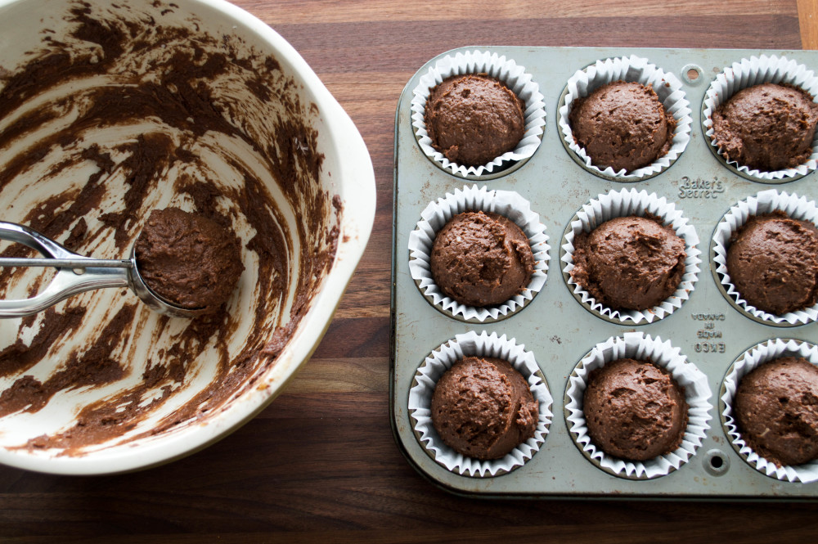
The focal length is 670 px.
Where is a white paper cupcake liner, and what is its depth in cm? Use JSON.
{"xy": [662, 360], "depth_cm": 32.6}
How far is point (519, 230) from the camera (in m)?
0.332
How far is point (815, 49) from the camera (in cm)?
36.0
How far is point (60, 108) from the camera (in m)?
0.321
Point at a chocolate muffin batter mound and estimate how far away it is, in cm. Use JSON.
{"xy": [629, 263], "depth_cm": 32.0}
